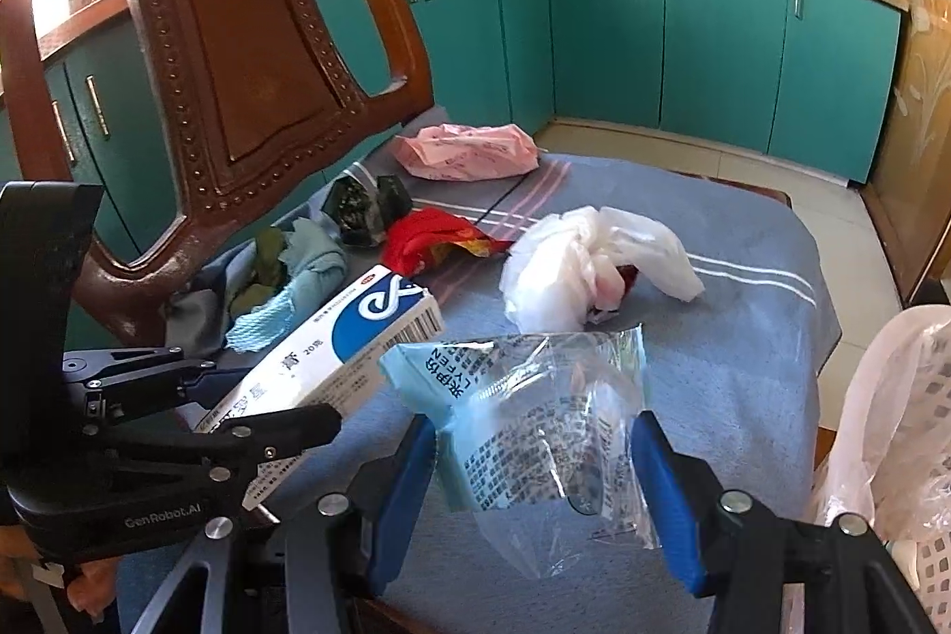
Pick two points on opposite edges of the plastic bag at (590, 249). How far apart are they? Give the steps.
True span ~ 5.8 cm
Endpoints: (580, 209), (608, 313)
Span in the image = sqrt((608 - 580)**2 + (313 - 209)**2) = 108 px
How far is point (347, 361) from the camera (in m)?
0.166
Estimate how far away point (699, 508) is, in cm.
7.3
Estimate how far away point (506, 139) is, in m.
0.348
